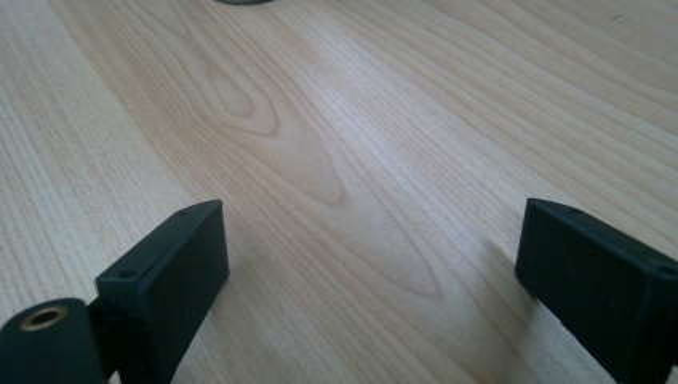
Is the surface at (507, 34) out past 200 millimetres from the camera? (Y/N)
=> N
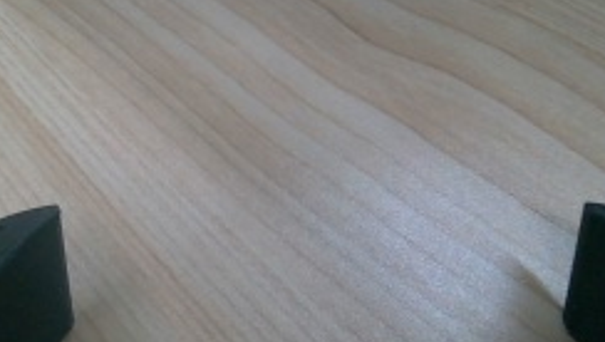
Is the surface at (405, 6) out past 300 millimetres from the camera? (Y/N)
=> N
